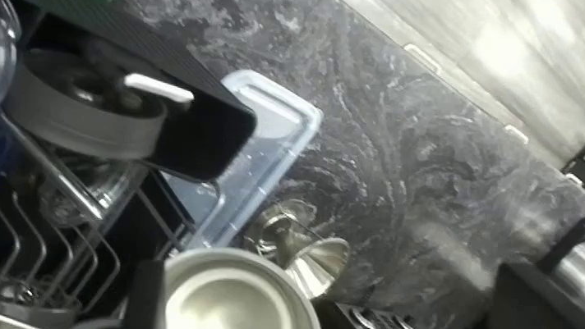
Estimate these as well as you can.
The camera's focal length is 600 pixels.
* **lens-to-spot at (x=315, y=276) distance:** 75.2 centimetres
* **lens-to-spot at (x=34, y=220) distance:** 45.3 centimetres
* **lens-to-spot at (x=425, y=262) distance:** 108.0 centimetres
* **lens-to-spot at (x=99, y=93) distance:** 28.4 centimetres
